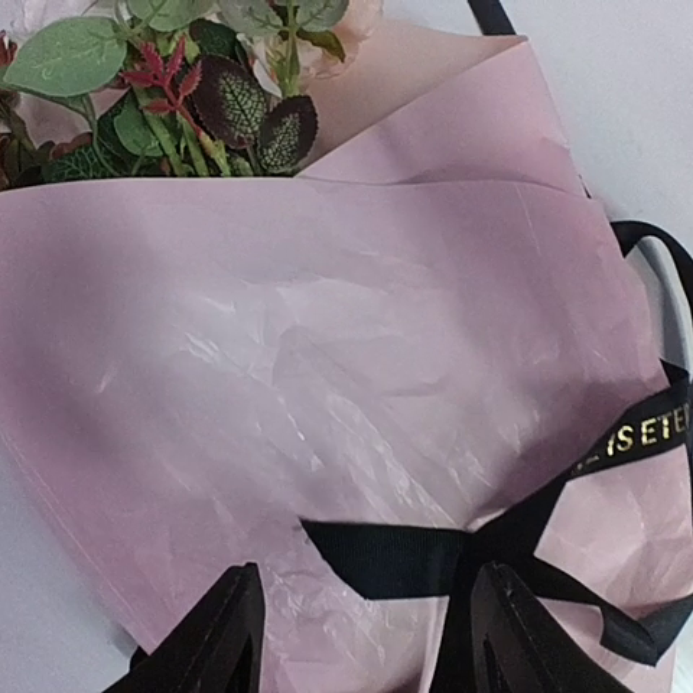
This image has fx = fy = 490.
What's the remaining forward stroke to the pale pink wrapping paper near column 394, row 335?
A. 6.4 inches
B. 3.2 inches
B.
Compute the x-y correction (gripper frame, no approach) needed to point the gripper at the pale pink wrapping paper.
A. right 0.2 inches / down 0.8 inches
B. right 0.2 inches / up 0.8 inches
B.
